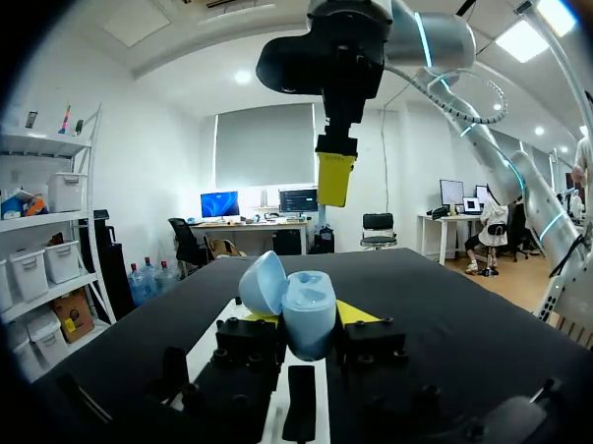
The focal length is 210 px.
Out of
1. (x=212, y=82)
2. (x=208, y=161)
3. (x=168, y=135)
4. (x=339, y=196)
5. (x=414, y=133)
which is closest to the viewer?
(x=339, y=196)

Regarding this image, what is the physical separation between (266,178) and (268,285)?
111.26 inches

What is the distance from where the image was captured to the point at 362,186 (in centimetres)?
270.2

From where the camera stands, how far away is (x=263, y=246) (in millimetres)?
2562

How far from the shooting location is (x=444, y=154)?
2.340 m

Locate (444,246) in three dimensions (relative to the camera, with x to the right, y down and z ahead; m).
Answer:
(1.694, 0.277, 1.939)

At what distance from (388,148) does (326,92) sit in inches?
116.67

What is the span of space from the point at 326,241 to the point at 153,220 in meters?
2.110

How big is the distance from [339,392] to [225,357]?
140 millimetres

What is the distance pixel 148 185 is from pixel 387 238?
8.801ft

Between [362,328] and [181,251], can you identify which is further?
[181,251]

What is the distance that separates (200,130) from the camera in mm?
2895

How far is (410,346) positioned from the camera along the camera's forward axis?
0.189 m

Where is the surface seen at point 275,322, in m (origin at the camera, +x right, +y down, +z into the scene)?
(-0.011, 0.050, 0.094)

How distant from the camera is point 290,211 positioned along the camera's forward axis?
2384mm

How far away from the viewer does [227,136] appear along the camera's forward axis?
2.855m

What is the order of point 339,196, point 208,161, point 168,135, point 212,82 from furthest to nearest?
point 208,161, point 168,135, point 212,82, point 339,196

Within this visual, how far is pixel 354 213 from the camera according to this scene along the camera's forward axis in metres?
2.728

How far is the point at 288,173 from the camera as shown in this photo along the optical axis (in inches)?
109.87

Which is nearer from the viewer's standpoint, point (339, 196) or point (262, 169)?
point (339, 196)

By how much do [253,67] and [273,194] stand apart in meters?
1.708

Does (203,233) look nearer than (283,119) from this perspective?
Yes

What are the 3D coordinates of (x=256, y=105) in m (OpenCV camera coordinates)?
(-0.624, -1.733, 2.704)
